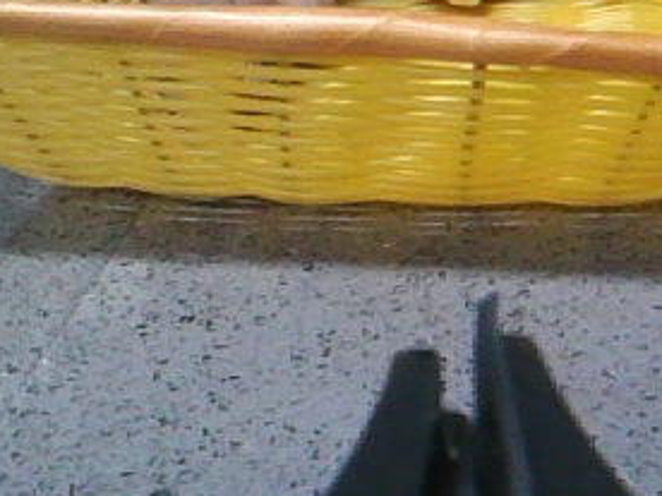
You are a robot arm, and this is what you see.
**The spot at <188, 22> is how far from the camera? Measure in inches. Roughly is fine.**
Approximately 10 in.

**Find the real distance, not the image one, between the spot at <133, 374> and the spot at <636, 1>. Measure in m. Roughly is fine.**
Approximately 0.27 m.

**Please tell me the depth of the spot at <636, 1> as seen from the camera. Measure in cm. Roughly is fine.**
Approximately 45 cm.

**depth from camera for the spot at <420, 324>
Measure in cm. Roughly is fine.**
Approximately 29 cm.

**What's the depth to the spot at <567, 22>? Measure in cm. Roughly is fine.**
Approximately 43 cm.

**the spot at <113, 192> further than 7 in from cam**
Yes.

